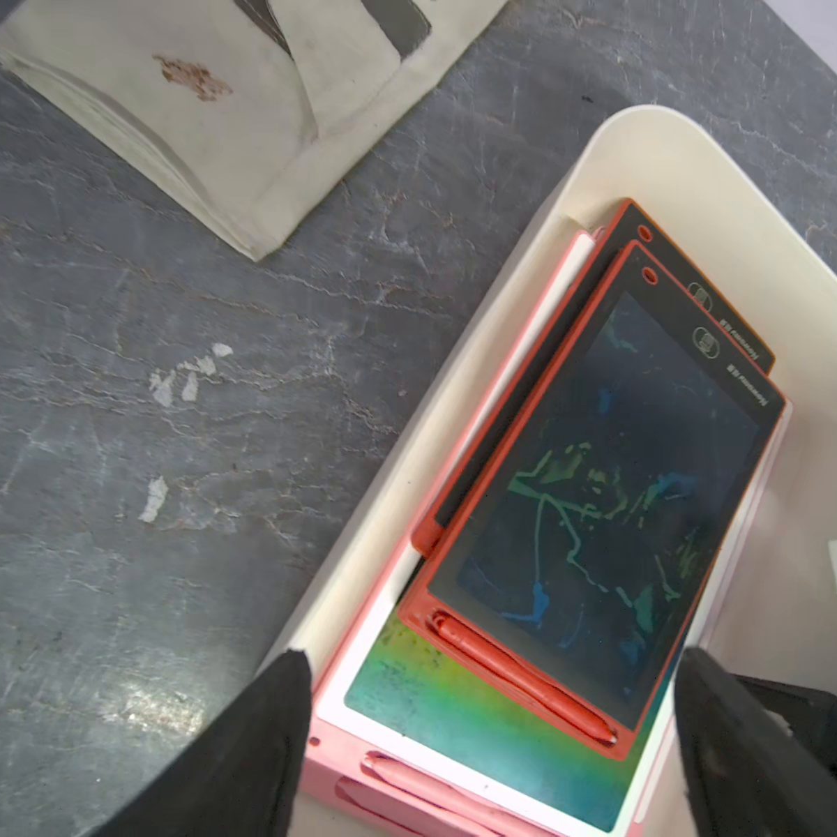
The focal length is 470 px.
Operator: If I poke the left side of the work glove at (240, 108), as seen in the image, does it move closer to the red-framed tablet at (595, 493)? Format: JSON
Robot: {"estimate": "yes"}
Operator: If a vertical line through the gripper splits the frame and I delete the piece holding the red-framed tablet at (595, 493), is it the right or left piece that gets deleted? Format: JSON
Robot: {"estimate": "right"}
Operator: Rotate this image 180 degrees: would the red-framed tablet at (595, 493) then appear higher than the work glove at (240, 108)? Format: JSON
Robot: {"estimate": "yes"}
Operator: Reading the image line by line, starting at the top like a page of text, which of the red-framed tablet at (595, 493) or the work glove at (240, 108) comes later? Format: JSON
Robot: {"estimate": "the red-framed tablet"}
Operator: Would a person facing the camera need to reach to their left to get the storage box at (711, 188)? Format: JSON
Robot: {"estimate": "yes"}
